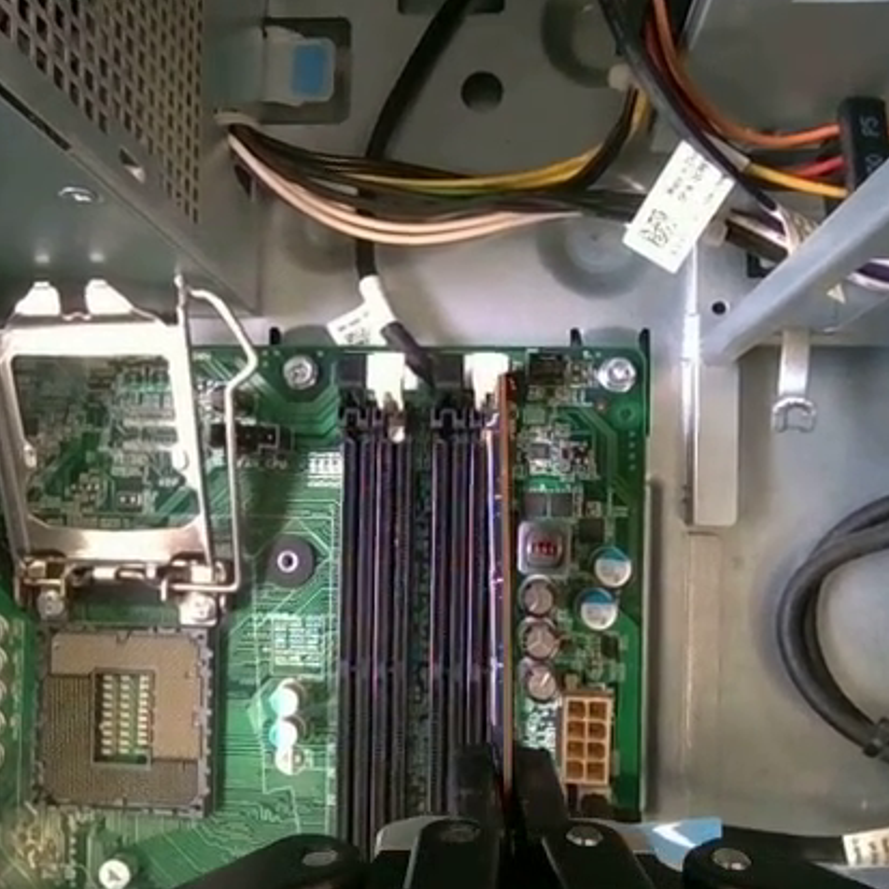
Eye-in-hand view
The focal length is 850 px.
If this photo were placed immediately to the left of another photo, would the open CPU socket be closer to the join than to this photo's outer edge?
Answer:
no
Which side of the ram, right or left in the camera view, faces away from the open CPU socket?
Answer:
right
